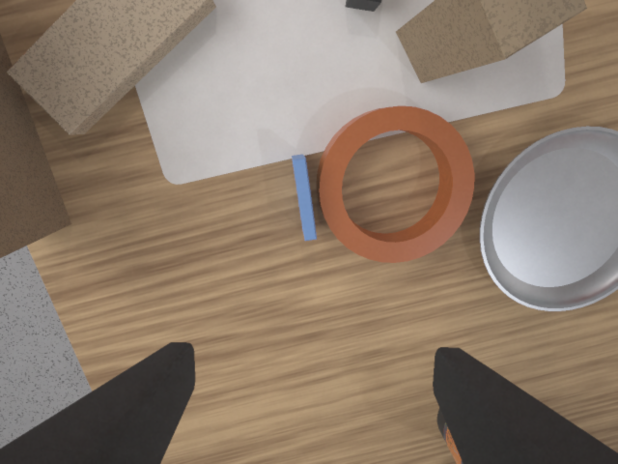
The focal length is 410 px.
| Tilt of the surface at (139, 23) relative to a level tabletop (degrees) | 0 deg |
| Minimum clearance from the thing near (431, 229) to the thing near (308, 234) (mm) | 6 mm |
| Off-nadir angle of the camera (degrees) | 15 deg |
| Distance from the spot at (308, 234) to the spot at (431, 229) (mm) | 87 mm |
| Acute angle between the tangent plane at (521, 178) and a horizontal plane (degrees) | 0 deg |
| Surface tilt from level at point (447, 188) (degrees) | 89 deg |
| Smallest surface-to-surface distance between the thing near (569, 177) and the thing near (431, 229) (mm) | 16 mm |
